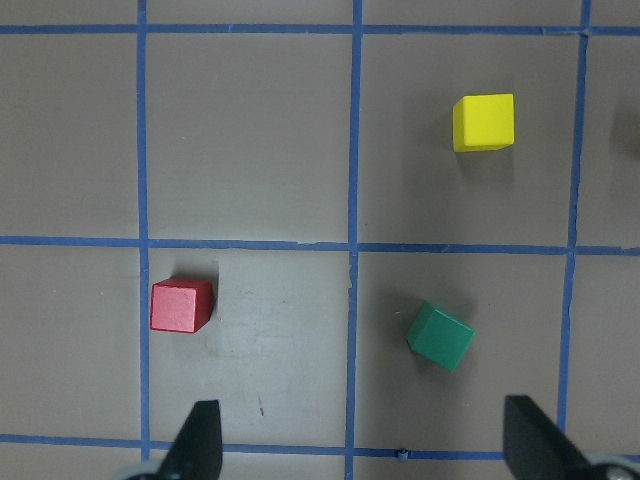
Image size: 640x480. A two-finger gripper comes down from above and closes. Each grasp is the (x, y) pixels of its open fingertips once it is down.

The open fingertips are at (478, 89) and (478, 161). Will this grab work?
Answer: Yes

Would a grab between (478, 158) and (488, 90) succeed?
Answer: Yes

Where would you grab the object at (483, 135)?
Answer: [[440, 136], [519, 114]]

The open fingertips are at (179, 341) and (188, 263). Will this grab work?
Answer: Yes

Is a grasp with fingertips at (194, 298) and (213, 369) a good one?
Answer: No

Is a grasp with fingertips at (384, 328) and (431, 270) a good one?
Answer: No

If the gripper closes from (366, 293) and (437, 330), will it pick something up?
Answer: No

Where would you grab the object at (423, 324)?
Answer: [[402, 319], [472, 348]]

